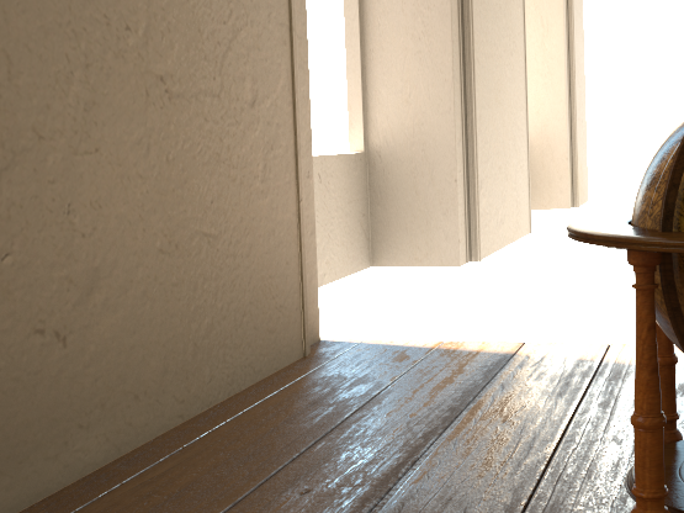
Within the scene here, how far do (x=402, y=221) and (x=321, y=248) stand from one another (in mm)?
1422

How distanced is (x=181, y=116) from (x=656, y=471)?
2.97 m

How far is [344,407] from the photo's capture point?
5202 millimetres

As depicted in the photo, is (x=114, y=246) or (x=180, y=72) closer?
(x=114, y=246)

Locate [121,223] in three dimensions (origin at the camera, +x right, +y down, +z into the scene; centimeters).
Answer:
(-90, -14, 457)

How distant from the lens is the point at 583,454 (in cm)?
427

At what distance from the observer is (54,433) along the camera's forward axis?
4143 mm

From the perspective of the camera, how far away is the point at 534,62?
58.6 feet

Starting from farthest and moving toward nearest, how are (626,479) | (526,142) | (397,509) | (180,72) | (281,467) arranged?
1. (526,142)
2. (180,72)
3. (281,467)
4. (397,509)
5. (626,479)

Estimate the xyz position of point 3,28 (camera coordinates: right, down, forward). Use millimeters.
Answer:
(-1170, -789, 3835)

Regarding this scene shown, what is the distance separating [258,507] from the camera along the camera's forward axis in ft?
12.6

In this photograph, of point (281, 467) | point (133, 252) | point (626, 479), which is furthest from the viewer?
point (133, 252)

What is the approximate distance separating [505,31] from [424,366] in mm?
7311

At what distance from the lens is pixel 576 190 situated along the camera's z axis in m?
18.3

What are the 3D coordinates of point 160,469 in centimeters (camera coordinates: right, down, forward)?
(-70, 83, 437)

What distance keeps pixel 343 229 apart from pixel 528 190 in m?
4.35

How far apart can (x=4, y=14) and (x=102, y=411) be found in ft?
5.22

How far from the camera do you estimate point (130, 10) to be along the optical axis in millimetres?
4622

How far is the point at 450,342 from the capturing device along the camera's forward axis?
264 inches

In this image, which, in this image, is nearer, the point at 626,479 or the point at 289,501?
the point at 626,479

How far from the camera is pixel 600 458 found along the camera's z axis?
421cm

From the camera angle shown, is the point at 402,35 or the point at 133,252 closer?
the point at 133,252

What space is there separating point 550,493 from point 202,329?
6.75 feet
